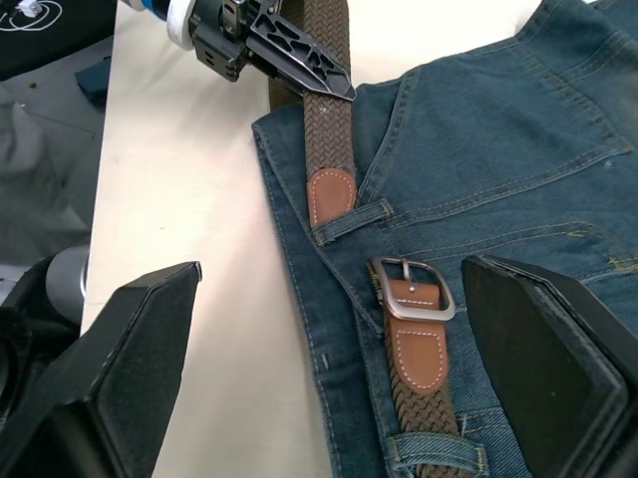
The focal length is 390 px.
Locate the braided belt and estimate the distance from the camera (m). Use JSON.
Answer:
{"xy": [321, 119], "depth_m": 0.247}

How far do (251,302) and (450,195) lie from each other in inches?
5.59

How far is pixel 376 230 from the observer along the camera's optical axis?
23.8cm

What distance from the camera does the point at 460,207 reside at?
0.249m

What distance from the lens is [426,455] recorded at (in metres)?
0.160

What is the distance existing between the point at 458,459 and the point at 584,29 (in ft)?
1.119

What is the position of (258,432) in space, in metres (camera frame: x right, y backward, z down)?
(-0.031, -0.194, 0.098)

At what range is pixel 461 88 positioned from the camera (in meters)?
0.306

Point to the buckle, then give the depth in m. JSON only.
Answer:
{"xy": [412, 291], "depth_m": 0.204}

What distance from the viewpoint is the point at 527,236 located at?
0.236m

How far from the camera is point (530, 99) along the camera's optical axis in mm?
299

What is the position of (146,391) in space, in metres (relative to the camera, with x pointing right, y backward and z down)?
(-0.031, -0.069, 0.028)

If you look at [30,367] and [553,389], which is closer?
[553,389]

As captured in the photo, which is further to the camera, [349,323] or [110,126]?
[110,126]

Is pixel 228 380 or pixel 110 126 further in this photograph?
pixel 110 126

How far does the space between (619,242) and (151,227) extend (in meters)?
0.292

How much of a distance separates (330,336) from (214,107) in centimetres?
21.0

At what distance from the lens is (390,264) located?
219mm

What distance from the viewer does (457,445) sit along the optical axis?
0.549 feet
